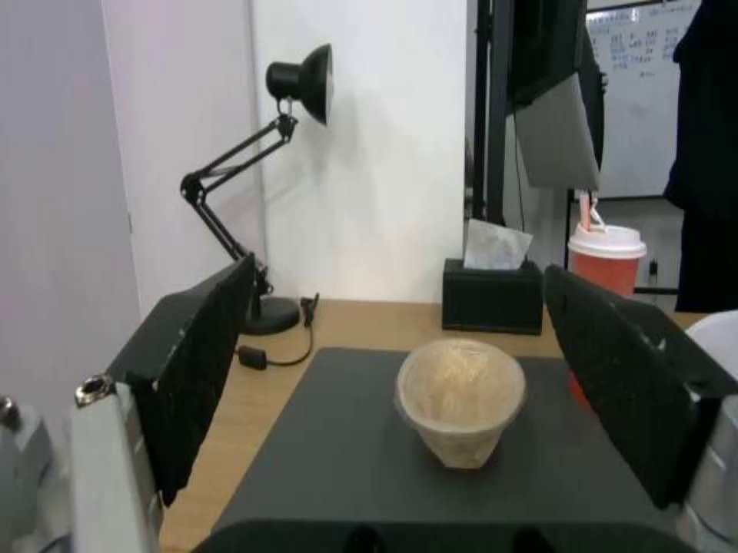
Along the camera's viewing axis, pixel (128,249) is 1073 mm out.
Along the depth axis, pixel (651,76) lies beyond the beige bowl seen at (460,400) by 1888 mm.
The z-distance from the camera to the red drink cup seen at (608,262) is 474 mm.
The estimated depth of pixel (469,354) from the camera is 543 mm.
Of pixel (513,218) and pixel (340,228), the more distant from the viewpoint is pixel (513,218).
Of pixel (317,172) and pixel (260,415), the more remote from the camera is pixel (317,172).
